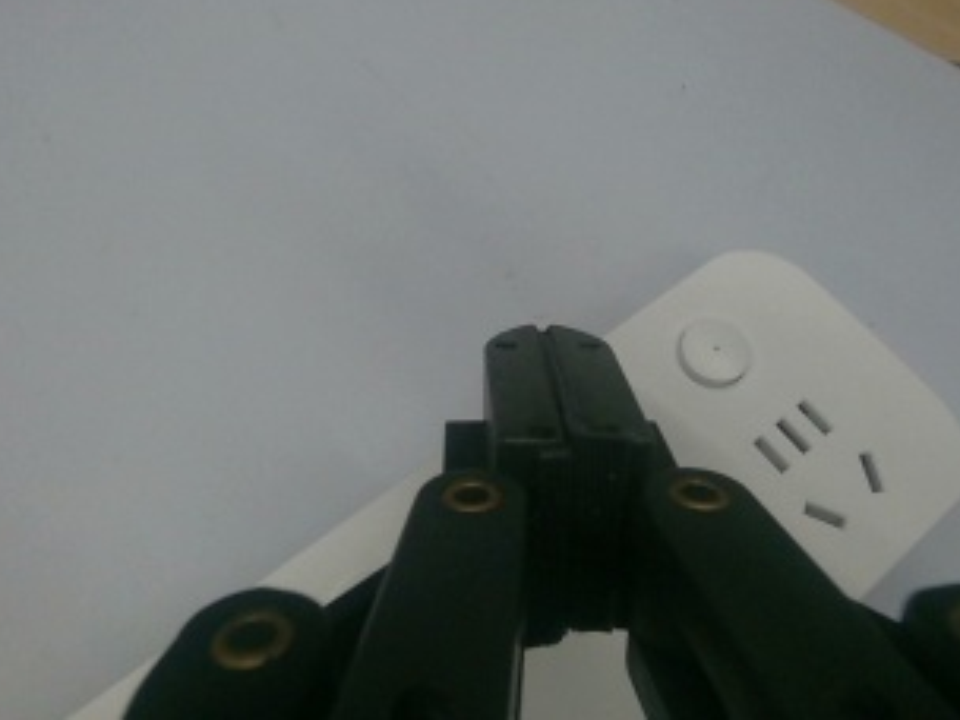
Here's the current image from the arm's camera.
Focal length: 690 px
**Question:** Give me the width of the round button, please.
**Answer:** 1.4 centimetres

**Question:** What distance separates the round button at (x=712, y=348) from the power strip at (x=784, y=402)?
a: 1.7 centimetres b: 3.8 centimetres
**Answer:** a

